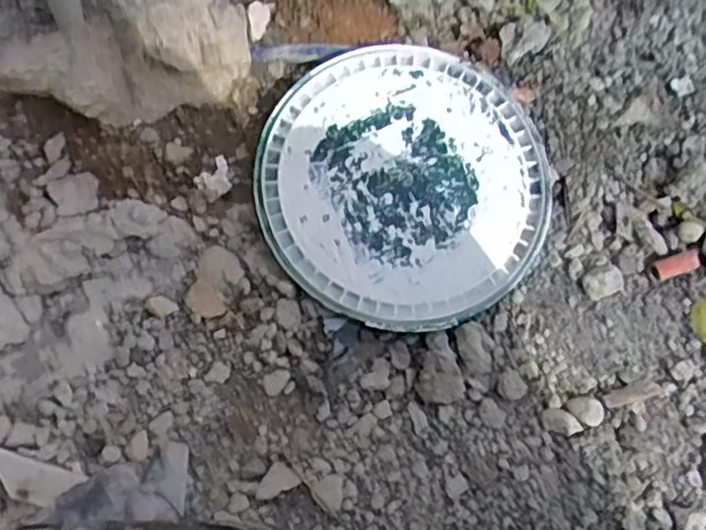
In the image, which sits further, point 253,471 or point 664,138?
point 664,138

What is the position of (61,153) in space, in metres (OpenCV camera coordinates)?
(-0.292, -0.112, 0.676)

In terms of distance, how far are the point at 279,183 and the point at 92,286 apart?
0.707ft

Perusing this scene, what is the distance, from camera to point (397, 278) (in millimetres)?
670

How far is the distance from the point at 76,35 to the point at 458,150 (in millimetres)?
388

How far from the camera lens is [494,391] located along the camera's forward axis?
26.31 inches

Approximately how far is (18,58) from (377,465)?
1.646 ft

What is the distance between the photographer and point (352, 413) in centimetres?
64.6

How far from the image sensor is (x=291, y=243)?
0.672 meters

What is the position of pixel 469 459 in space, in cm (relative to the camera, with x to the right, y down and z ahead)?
(11.0, 18.4, 64.1)

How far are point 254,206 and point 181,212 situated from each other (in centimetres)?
7.4

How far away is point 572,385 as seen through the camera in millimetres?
675

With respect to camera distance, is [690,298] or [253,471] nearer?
[253,471]

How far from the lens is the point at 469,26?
76.7 cm

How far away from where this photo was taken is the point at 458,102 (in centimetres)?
71.9

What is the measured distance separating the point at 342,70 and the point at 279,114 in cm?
8.3

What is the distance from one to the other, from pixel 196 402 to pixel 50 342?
158 mm

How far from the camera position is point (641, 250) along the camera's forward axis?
711mm

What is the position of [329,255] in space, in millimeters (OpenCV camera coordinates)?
(-23, -9, 669)

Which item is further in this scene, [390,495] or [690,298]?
[690,298]

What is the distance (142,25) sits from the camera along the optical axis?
651mm
